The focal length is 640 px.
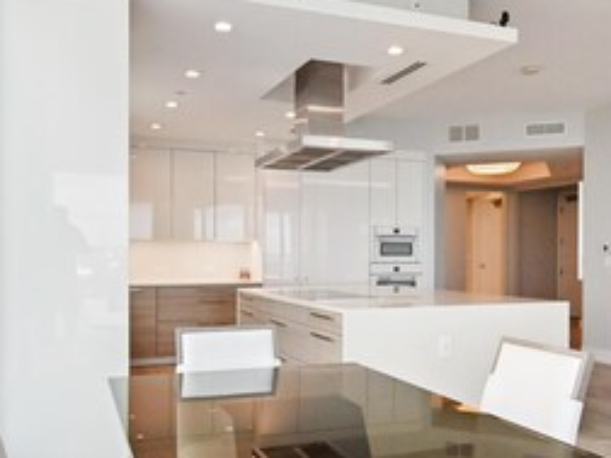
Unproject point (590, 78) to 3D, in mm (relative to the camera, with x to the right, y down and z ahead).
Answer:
(2507, -1289, 5738)

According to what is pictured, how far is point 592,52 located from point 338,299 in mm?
2733

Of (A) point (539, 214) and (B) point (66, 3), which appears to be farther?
(A) point (539, 214)

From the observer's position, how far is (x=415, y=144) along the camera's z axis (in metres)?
7.43

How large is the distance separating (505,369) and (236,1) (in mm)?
2149

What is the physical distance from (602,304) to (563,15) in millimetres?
3547

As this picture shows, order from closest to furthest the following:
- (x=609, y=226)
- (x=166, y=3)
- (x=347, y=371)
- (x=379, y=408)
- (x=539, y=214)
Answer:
1. (x=379, y=408)
2. (x=347, y=371)
3. (x=166, y=3)
4. (x=609, y=226)
5. (x=539, y=214)

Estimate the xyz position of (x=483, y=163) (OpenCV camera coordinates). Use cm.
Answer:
(225, -78, 814)

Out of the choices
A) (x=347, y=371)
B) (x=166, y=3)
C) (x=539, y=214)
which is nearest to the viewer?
(x=347, y=371)

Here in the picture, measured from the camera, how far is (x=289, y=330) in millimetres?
4491

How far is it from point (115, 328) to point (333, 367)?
990mm

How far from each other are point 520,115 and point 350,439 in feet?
20.3

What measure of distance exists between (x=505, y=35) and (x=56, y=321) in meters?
2.80

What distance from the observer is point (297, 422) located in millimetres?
1846

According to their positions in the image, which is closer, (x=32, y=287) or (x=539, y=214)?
(x=32, y=287)

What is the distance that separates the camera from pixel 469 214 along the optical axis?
36.8ft

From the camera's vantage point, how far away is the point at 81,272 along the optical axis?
2.82 metres

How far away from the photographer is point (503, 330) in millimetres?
3981

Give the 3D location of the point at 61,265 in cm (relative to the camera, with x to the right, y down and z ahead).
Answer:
(-106, 17, 280)

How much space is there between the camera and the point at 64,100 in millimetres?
2833

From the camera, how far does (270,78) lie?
4.62m

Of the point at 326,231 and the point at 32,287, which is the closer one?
the point at 32,287

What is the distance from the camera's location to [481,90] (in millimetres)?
6183
